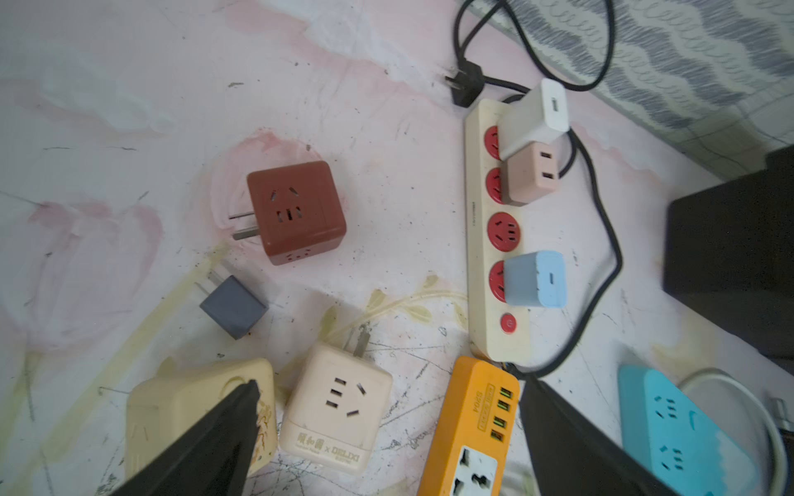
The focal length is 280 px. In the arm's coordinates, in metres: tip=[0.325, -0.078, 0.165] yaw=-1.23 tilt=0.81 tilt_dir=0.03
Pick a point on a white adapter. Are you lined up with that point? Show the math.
White adapter: pixel (335, 412)
Going straight down, the gripper lands at: (348, 367)
Gap right in the picture ~ -0.008 m
Gap up in the picture ~ -0.024 m
Picture right, in the arm's axes = (cos(yaw), sin(yaw)) = (cos(-1.23), sin(-1.23)) = (0.334, -0.942)
Picture up, in the arm's axes = (-sin(yaw), cos(yaw)) = (0.942, 0.334)
Move = gap right * picture right + gap up * picture up = -0.008 * (0.334, -0.942) + (-0.024) * (0.942, 0.334) = (-0.025, 0.000) m
New position = tip + move = (0.325, -0.078) + (-0.025, 0.000) = (0.300, -0.078) m
Length of the move = sqrt((-0.025)**2 + 0.000**2) = 0.025 m
Lined up (within 0.02 m)? 0.025 >= 0.02, so no
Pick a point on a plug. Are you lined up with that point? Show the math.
Plug: pixel (467, 85)
Going straight down, the gripper lands at: (348, 367)
Gap right in the picture ~ 0.122 m
Gap up in the picture ~ 0.259 m
Picture right, in the arm's axes = (cos(yaw), sin(yaw)) = (cos(-1.23), sin(-1.23)) = (0.334, -0.942)
Picture up, in the arm's axes = (-sin(yaw), cos(yaw)) = (0.942, 0.334)
Move = gap right * picture right + gap up * picture up = 0.122 * (0.334, -0.942) + 0.259 * (0.942, 0.334) = (0.285, -0.028) m
New position = tip + move = (0.325, -0.078) + (0.285, -0.028) = (0.610, -0.106) m
Length of the move = sqrt(0.285**2 + (-0.028)**2) = 0.286 m
Lined up (within 0.02 m)? 0.286 >= 0.02, so no
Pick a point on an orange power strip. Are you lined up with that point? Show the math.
Orange power strip: pixel (464, 467)
Going straight down, the gripper lands at: (348, 367)
Gap right in the picture ~ 0.096 m
Gap up in the picture ~ -0.073 m
Picture right, in the arm's axes = (cos(yaw), sin(yaw)) = (cos(-1.23), sin(-1.23)) = (0.334, -0.942)
Picture up, in the arm's axes = (-sin(yaw), cos(yaw)) = (0.942, 0.334)
Move = gap right * picture right + gap up * picture up = 0.096 * (0.334, -0.942) + (-0.073) * (0.942, 0.334) = (-0.037, -0.115) m
New position = tip + move = (0.325, -0.078) + (-0.037, -0.115) = (0.288, -0.193) m
Length of the move = sqrt((-0.037)**2 + (-0.115)**2) = 0.121 m
Lined up (within 0.02 m)? 0.121 >= 0.02, so no
